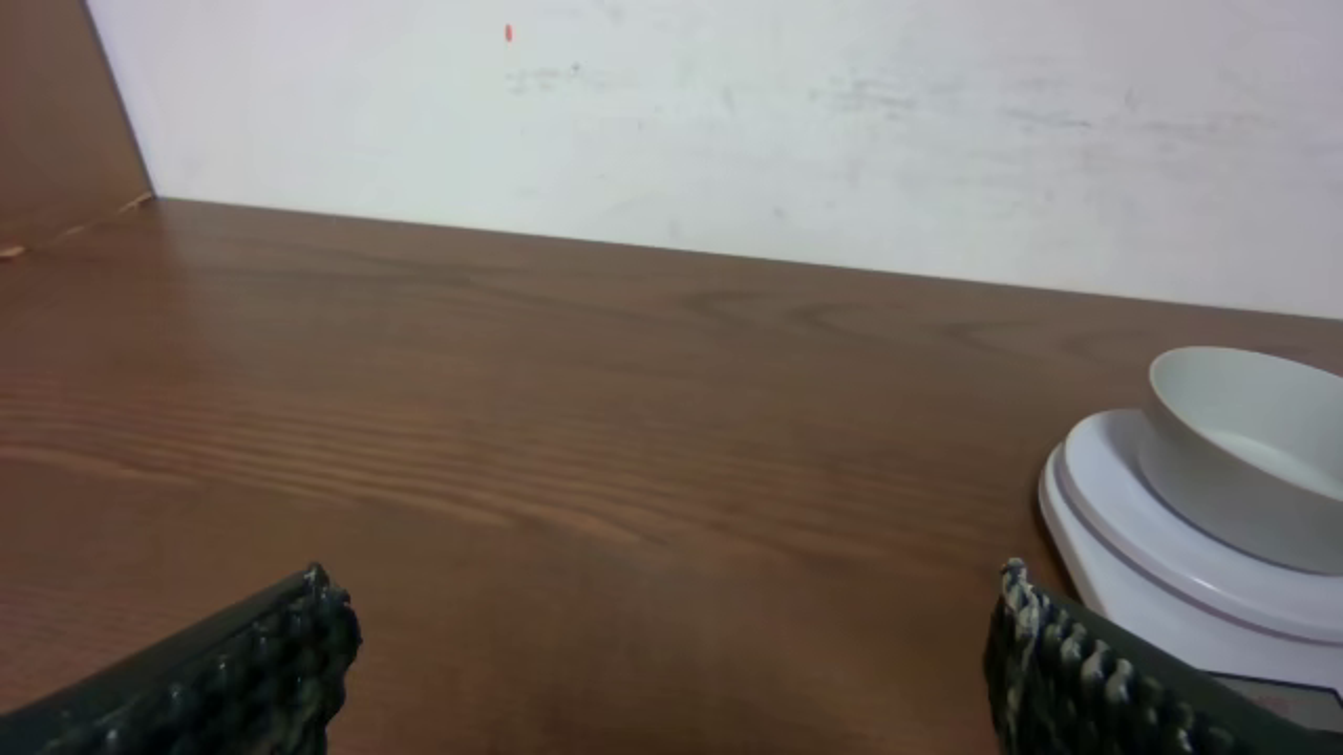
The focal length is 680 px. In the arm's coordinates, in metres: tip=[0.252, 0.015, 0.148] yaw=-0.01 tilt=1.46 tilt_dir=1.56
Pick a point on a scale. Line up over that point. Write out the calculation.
Scale: at (1243, 615)
Going straight down, the gripper lands: below the image
Gap right in the image: about 0.233 m
Gap up in the image: about 0.114 m
Image right, in the arm's axes = (cos(yaw), sin(yaw)) = (cos(-0.01), sin(-0.01)) = (1.000, -0.010)
Image up, in the arm's axes = (-sin(yaw), cos(yaw)) = (0.010, 1.000)
Move = gap right * image right + gap up * image up = 0.233 * (1.000, -0.010) + 0.114 * (0.010, 1.000) = (0.234, 0.112) m
Target = tip + move = (0.252, 0.015) + (0.234, 0.112) = (0.486, 0.127) m
Distance to move = sqrt(0.234^2 + 0.112^2) = 0.259 m
Lined up to begin with (within 0.02 m)? 0.259 >= 0.02, so no
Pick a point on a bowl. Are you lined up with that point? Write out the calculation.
Bowl: at (1281, 420)
Going straight down, the gripper lands: below the image
Gap right in the image: about 0.292 m
Gap up in the image: about 0.198 m
Image right, in the arm's axes = (cos(yaw), sin(yaw)) = (cos(-0.01), sin(-0.01)) = (1.000, -0.010)
Image up, in the arm's axes = (-sin(yaw), cos(yaw)) = (0.010, 1.000)
Move = gap right * image right + gap up * image up = 0.292 * (1.000, -0.010) + 0.198 * (0.010, 1.000) = (0.294, 0.195) m
Target = tip + move = (0.252, 0.015) + (0.294, 0.195) = (0.546, 0.210) m
Distance to move = sqrt(0.294^2 + 0.195^2) = 0.353 m
Lined up (within 0.02 m)? 0.353 >= 0.02, so no
